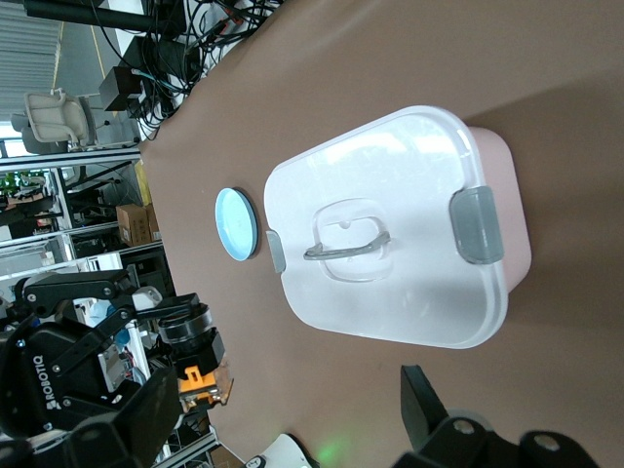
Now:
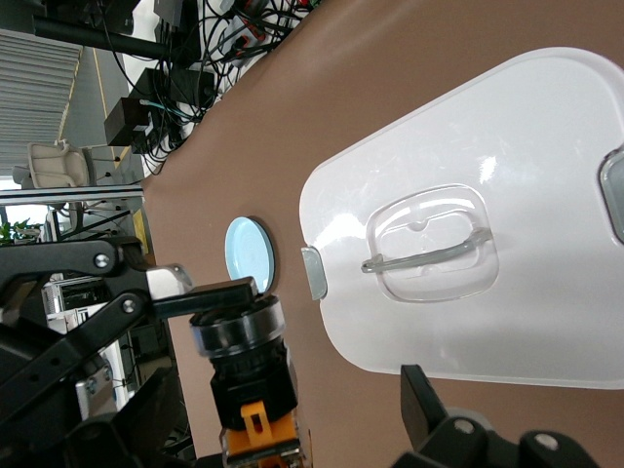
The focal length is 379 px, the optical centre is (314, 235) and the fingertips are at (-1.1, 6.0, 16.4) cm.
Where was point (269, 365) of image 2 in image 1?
[201, 347]
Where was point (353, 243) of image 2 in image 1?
[302, 232]
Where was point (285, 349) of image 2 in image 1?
[214, 335]
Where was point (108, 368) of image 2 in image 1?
[115, 343]
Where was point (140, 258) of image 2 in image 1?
[128, 284]
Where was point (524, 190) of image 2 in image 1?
[407, 209]
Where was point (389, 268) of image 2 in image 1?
[322, 258]
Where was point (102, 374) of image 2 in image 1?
[112, 348]
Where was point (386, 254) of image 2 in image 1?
[325, 244]
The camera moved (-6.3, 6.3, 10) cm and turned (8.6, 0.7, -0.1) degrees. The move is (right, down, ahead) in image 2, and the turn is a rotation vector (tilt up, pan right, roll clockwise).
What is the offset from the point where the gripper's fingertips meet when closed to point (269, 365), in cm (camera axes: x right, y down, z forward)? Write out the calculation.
Match in image 1: (201, 347)
Lens distortion: small
With the camera's turn undone = (201, 347) rotated by (-8.6, -0.7, 0.1) degrees = (189, 413)
Disparity in x = 189 - 269 = -80 px
Pixels from centre = 189 - 314 = -125 px
Depth = (focal length * move right - pixels from centre * move ahead) / disparity = (379 * (-6.3) - (-125) * 10) / (-80) = (-2387.7 - (-1250)) / (-80) = -1137.7 / (-80) = 14.2 cm
Right of the camera = (x - centre x) * depth / focal length = (269 - 314) * 14.2 / 379 = -1.7 cm
Down from the camera = (y - centre y) * depth / focal length = (365 - 235) * 14.2 / 379 = 4.9 cm
Offset = (right, down, depth) - fingertips = (-1.7, 4.9, 14.2) - (-1.1, 6.0, 16.4) = (-0.6, -1.1, -2.2) cm
Between the fingers? maybe
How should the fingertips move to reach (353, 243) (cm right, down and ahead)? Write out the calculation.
Match in image 1: (302, 232)
Lens distortion: small
With the camera's turn undone = (302, 232) rotated by (-8.6, -0.7, 0.1) degrees = (297, 289)
Disparity in x = 297 - 353 = -56 px
Pixels from centre = 297 - 314 = -17 px
Depth = (focal length * move right - pixels from centre * move ahead) / disparity = (379 * (-6.3) - (-17) * 10) / (-56) = (-2387.7 - (-170)) / (-56) = -2217.7 / (-56) = 39.6 cm
Right of the camera = (x - centre x) * depth / focal length = (353 - 314) * 39.6 / 379 = 4.1 cm
Down from the camera = (y - centre y) * depth / focal length = (243 - 235) * 39.6 / 379 = 0.8 cm
Offset = (right, down, depth) - fingertips = (4.1, 0.8, 39.6) - (-1.1, 6.0, 16.4) = (5.2, -5.2, 23.2) cm
Between the fingers? no
